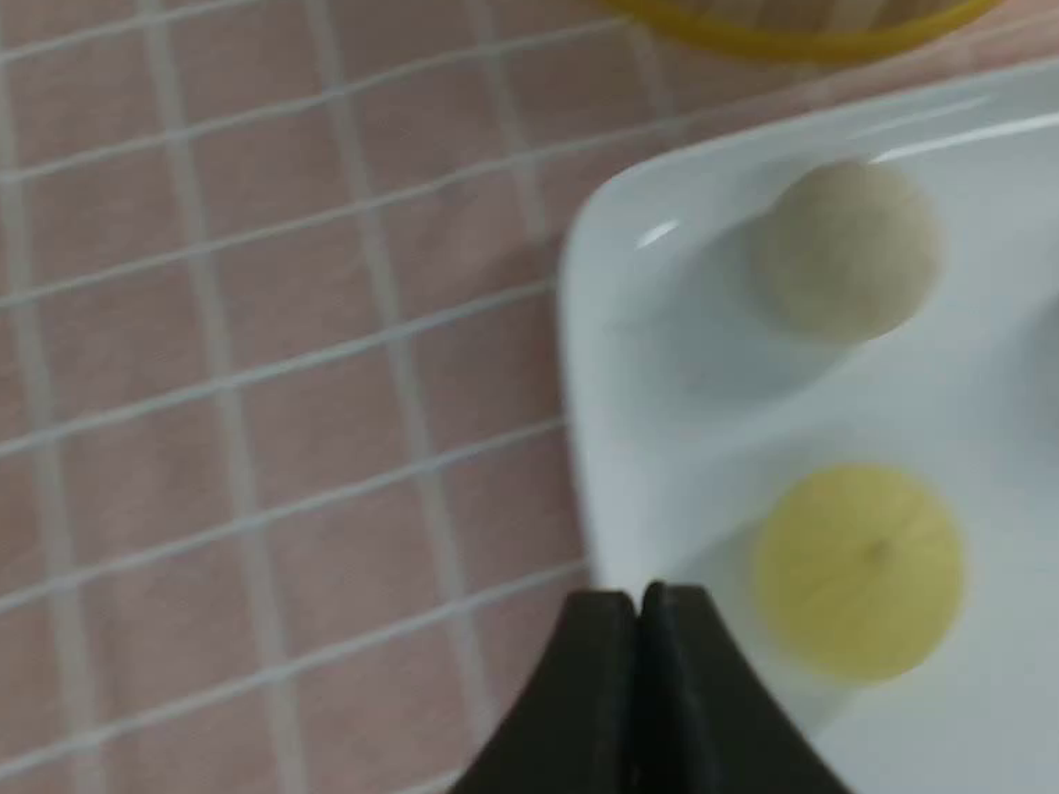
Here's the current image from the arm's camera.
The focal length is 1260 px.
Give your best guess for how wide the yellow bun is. 5.3 cm
